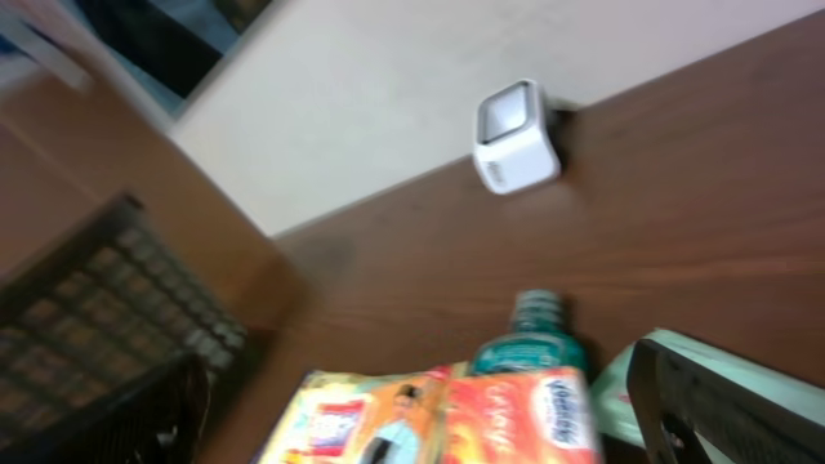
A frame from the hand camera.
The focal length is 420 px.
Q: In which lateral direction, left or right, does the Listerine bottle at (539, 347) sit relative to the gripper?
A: Right
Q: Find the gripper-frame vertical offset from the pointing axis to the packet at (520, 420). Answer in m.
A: 0.101m down
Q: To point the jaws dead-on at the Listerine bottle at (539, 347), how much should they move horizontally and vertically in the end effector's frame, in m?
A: 0.082m right and 0.106m down
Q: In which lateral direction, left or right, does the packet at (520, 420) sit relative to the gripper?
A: Right
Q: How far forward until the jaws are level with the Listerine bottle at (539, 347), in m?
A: About 0.139m
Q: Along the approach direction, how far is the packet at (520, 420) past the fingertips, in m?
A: About 0.078m
